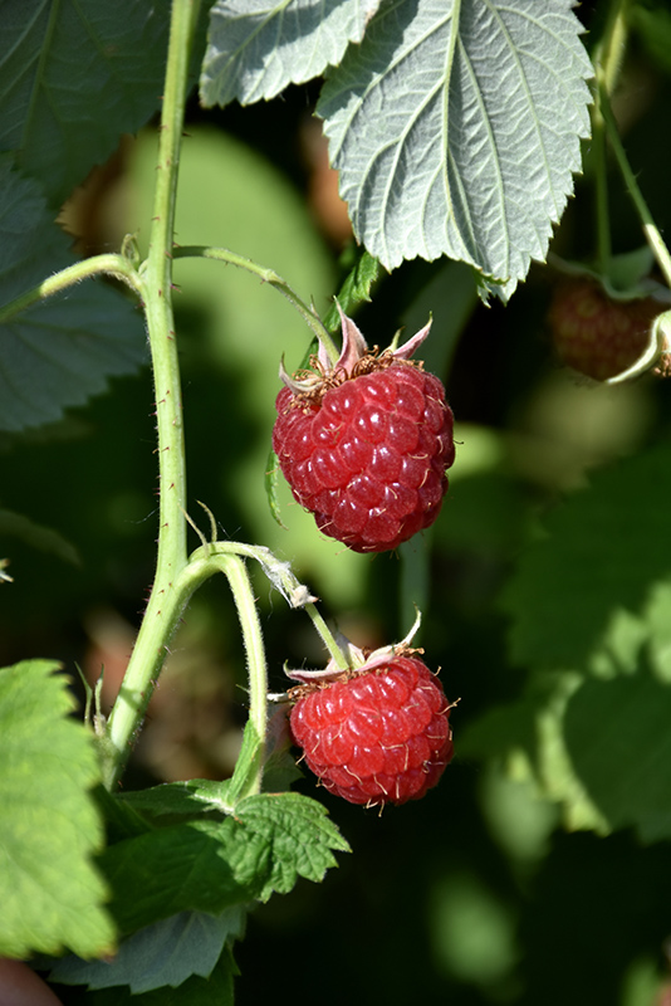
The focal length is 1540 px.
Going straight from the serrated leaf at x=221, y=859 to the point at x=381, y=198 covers 80 millimeters.
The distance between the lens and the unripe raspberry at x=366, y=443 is 175 millimeters.
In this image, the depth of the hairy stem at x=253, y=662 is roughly 165 millimeters.
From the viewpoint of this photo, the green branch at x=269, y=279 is 173 millimeters away.
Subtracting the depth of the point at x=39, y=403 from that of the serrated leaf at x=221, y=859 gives -67 millimeters.
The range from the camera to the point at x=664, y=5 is 218 millimeters.
